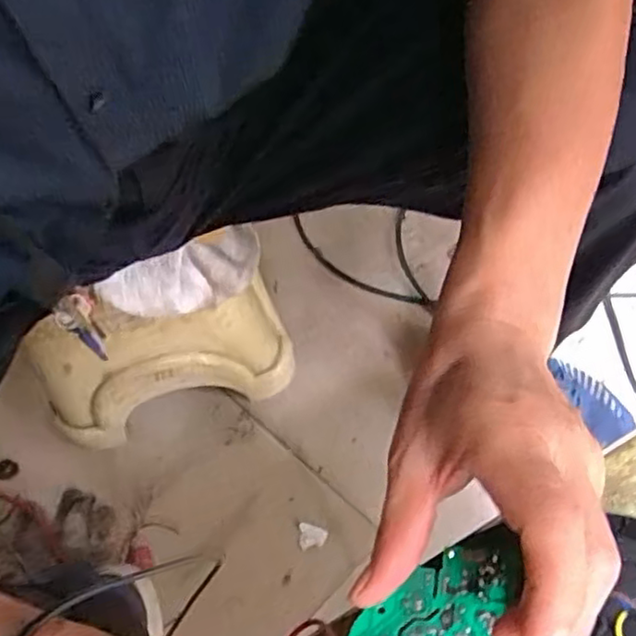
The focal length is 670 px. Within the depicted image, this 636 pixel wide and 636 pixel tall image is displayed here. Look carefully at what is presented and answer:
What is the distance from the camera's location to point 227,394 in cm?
89.2

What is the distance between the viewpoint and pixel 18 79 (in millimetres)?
306

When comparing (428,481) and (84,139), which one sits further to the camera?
(84,139)

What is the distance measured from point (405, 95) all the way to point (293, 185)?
0.360 feet

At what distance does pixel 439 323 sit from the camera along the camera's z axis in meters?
0.30

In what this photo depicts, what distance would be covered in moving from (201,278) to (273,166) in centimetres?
17.0

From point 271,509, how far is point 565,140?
61.9 cm

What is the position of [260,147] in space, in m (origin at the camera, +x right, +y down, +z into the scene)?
(-0.036, -0.122, 0.534)

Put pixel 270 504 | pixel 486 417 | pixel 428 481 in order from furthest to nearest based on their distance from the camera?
pixel 270 504, pixel 428 481, pixel 486 417

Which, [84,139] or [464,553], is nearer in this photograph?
[464,553]

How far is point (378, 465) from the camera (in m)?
0.81

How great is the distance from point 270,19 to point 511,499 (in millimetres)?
277

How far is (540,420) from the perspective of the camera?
22.9 cm

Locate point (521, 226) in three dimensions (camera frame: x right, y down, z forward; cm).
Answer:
(9.5, -4.1, 30.3)

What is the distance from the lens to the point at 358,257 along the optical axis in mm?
988

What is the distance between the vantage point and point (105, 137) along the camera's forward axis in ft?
1.17

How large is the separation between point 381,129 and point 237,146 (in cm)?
11.2

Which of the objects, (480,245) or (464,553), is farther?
(480,245)

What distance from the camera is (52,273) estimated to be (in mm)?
517

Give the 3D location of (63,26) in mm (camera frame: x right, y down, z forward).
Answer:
(-94, -109, 301)

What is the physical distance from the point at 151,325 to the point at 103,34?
17.59 inches

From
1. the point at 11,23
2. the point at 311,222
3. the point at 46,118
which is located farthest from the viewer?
the point at 311,222

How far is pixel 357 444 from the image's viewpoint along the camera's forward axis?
2.722 ft
